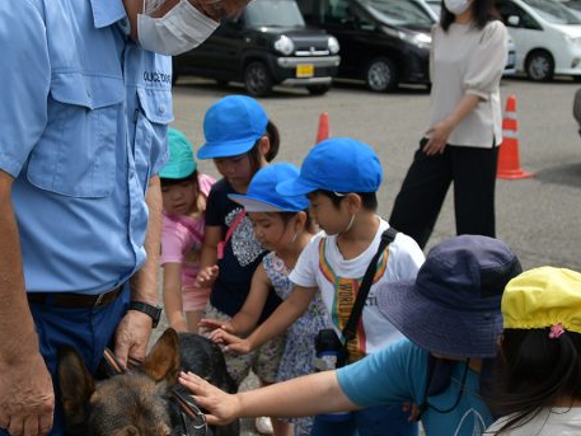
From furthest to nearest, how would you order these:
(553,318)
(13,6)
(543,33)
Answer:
(543,33) → (553,318) → (13,6)

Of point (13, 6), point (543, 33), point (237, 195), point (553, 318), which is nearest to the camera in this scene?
point (13, 6)

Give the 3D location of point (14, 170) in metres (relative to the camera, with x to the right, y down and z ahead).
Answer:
(-0.59, -0.10, 2.10)

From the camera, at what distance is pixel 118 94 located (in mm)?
2368

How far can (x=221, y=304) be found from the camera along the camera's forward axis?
446cm

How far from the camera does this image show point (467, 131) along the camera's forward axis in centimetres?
628

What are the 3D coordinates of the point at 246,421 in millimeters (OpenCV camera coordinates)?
(-221, 1013, 4947)

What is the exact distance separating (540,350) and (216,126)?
223 cm

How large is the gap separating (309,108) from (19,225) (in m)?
14.5

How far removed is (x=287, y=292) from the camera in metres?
4.16

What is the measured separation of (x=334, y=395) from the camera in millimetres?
3040

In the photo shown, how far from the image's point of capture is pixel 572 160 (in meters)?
12.7

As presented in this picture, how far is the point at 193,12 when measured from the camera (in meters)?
2.38

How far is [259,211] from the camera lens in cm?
396

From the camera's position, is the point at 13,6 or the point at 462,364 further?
the point at 462,364

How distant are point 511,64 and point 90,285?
65.8 feet

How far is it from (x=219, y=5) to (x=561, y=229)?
7.11 meters

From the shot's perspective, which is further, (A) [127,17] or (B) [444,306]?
(B) [444,306]

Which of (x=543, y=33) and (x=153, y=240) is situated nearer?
(x=153, y=240)

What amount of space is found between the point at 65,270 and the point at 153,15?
2.08ft

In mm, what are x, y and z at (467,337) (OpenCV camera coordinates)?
(490, 335, 2848)

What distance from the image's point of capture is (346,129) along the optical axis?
47.4 ft

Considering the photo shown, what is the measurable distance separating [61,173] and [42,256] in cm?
21
